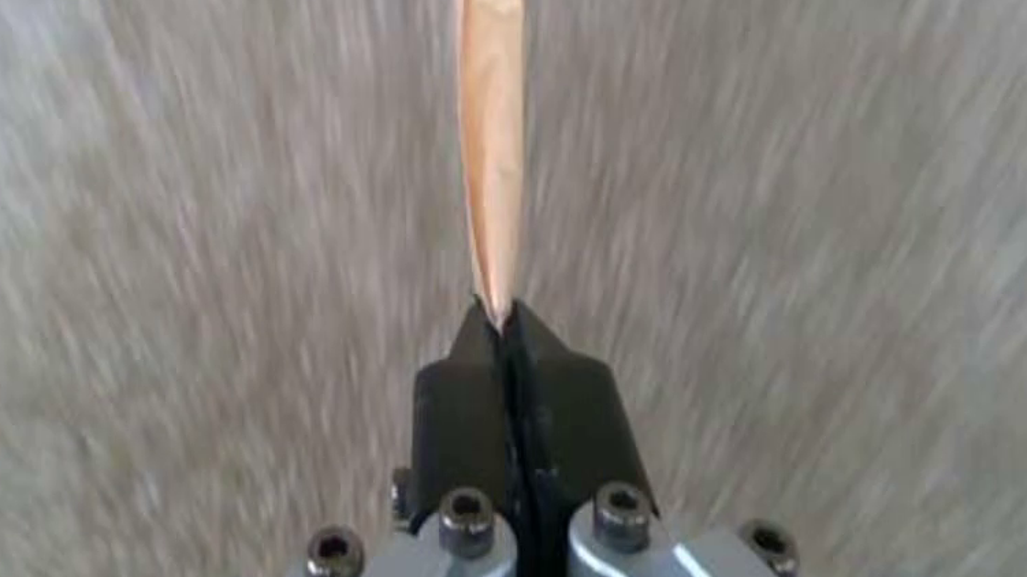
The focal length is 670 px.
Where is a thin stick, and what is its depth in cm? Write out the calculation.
Pixel: (490, 62)
Edge pixels: (457, 92), (524, 89)
Apparent span = √((524 − 457)² + (92 − 89)²) = 67 px
True span ≈ 1.5 cm
Depth = focal length × true span ÷ apparent span = 670 × 1.5 ÷ 67 = 15.0 cm
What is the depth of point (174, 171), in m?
0.159
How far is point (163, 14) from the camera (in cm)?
16.3
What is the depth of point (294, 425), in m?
0.151
